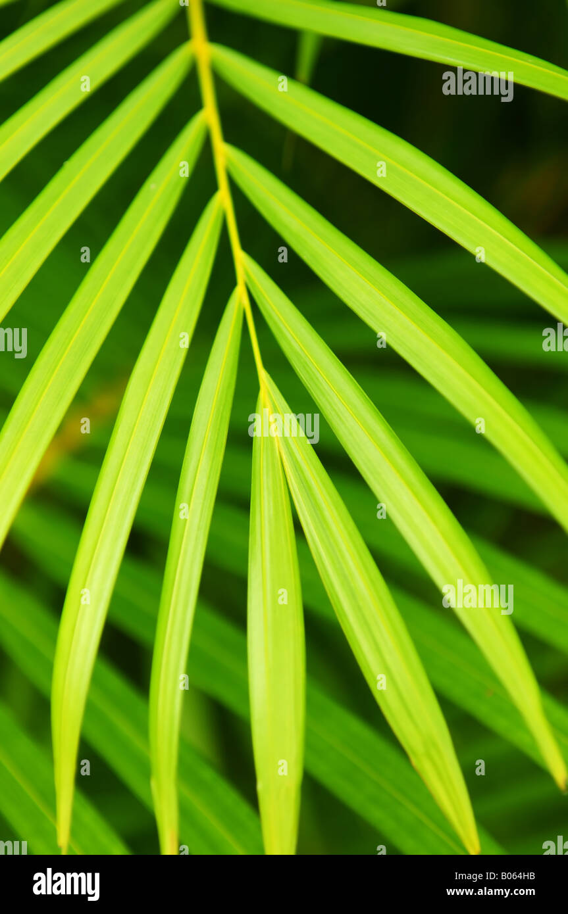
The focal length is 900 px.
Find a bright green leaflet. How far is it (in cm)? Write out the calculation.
Pixel: (120, 496)
Endpoints: (60, 843), (216, 194)
Apparent size = √((216 - 60)² + (843 - 194)²) = 667 px
Real size ≈ 25.0 cm
Distance from the camera = focal length · real size / apparent size = 900 · 25.0 / 667 = 33.7 cm
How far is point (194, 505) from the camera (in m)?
0.335
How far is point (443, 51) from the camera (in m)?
0.376
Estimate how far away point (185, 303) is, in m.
0.369
